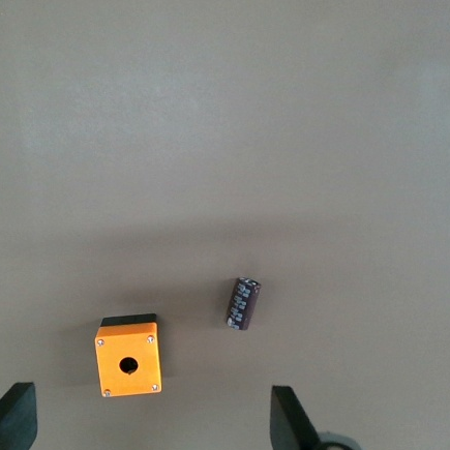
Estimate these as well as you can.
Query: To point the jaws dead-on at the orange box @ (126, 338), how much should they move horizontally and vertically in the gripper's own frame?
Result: Move 5.3 cm to the left and 7.9 cm down.
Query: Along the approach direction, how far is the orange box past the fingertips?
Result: 29.7 cm.
